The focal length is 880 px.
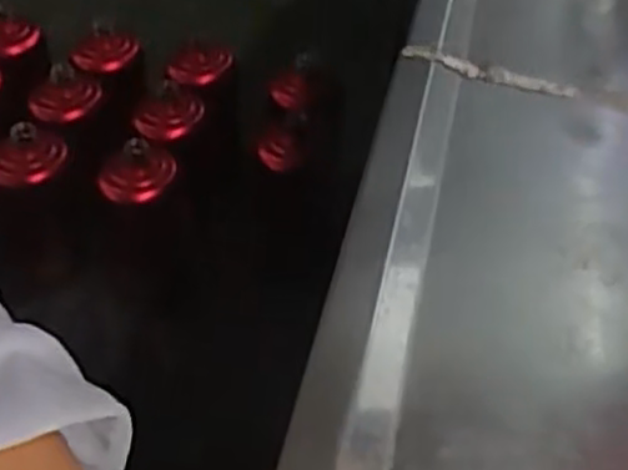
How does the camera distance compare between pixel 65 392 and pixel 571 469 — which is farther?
pixel 571 469

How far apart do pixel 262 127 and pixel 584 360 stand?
1.849ft

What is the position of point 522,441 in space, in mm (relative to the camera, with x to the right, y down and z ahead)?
(91, 89, 403)

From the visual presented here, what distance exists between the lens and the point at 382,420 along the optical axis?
0.39 meters

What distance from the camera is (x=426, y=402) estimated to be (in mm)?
408

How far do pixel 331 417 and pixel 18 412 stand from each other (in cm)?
13.3

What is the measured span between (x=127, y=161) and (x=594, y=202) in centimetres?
45.4

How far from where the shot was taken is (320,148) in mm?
907

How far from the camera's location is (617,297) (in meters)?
0.47

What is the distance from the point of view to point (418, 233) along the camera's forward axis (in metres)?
0.47

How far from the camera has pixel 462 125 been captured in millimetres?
554

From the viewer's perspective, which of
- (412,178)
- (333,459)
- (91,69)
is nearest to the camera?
(333,459)

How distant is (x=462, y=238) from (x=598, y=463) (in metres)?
0.13

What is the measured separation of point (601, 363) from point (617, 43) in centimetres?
35.8

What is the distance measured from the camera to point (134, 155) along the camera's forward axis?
32.47 inches

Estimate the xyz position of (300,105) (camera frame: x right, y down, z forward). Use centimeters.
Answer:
(-1.4, -13.8, 92.3)

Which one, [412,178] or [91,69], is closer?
[412,178]

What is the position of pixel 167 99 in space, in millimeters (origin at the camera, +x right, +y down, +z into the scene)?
(-152, -143, 910)

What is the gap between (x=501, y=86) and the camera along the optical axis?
0.60 metres

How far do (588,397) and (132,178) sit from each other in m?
0.51

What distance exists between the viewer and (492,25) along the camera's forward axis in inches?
28.36

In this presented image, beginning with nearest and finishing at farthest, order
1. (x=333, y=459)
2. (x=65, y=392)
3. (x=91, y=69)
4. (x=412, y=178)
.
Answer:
(x=65, y=392) < (x=333, y=459) < (x=412, y=178) < (x=91, y=69)

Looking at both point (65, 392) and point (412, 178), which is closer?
point (65, 392)
